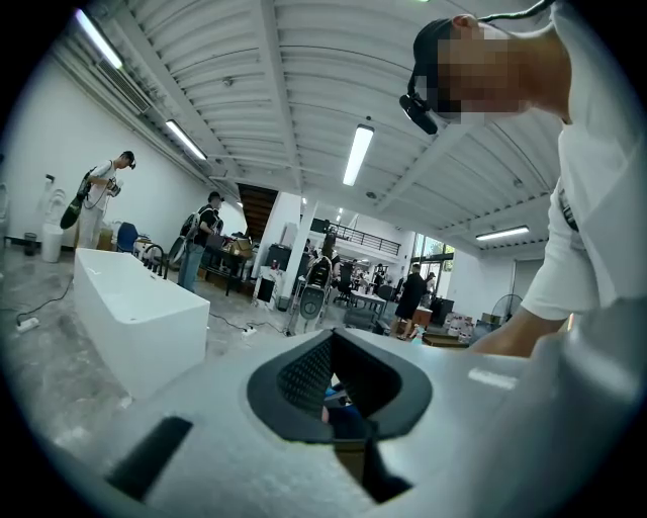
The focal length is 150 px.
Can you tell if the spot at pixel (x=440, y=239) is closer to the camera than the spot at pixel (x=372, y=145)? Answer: No.
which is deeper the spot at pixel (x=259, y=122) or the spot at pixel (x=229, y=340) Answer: That's the spot at pixel (x=259, y=122).
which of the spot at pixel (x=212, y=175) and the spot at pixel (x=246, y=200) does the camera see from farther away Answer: The more distant is the spot at pixel (x=246, y=200).
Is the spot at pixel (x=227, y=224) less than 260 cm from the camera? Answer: No.
